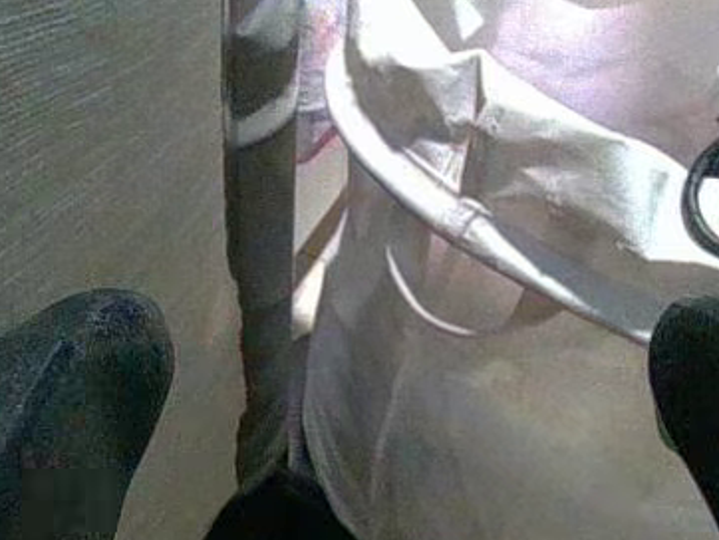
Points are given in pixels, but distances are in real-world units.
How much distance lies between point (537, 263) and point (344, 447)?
0.262 meters

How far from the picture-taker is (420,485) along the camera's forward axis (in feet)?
1.512

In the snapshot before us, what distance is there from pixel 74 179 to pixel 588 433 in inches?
10.34

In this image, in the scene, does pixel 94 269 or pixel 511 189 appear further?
pixel 511 189

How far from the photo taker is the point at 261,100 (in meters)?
0.312

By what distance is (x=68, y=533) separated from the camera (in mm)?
77

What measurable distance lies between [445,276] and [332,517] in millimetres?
382

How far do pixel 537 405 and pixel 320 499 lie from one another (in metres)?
0.333

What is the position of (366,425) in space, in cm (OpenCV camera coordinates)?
(0.4, 9.1, 47.6)

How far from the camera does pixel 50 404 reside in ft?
0.236

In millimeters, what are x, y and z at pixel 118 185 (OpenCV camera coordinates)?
(-58, -20, 195)

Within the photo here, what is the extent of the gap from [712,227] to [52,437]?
24.3cm

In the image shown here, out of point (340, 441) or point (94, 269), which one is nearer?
point (94, 269)

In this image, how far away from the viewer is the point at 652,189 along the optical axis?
0.269 meters

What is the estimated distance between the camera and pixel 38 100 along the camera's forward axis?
15.7 centimetres

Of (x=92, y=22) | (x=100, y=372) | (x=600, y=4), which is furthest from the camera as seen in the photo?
(x=600, y=4)

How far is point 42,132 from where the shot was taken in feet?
0.528

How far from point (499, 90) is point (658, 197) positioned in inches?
2.66

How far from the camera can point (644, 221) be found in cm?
27.0

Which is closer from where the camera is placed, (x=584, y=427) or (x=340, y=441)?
(x=584, y=427)

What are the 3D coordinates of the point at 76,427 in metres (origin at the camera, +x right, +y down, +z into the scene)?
(-0.027, 0.015, 0.078)

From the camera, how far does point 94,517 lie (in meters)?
0.085

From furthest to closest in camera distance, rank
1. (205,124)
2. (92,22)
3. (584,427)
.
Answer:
(584,427) > (205,124) > (92,22)
